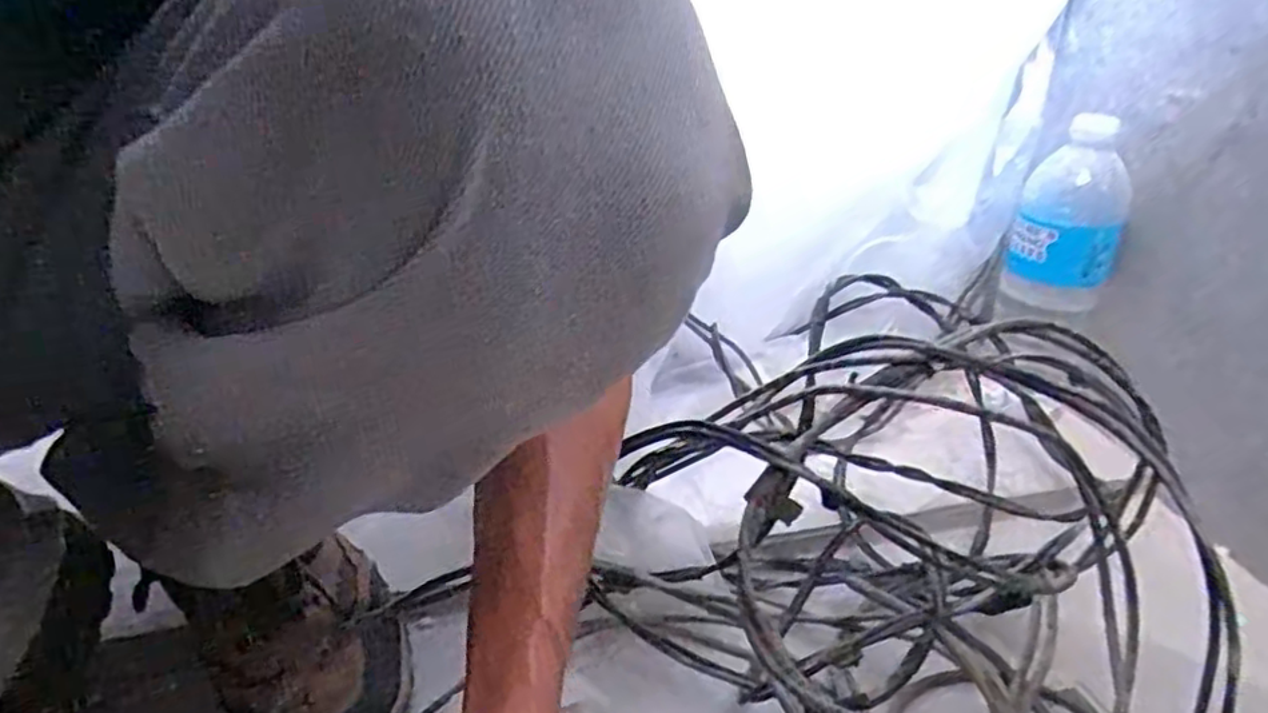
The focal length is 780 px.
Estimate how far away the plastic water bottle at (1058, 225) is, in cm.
64.8
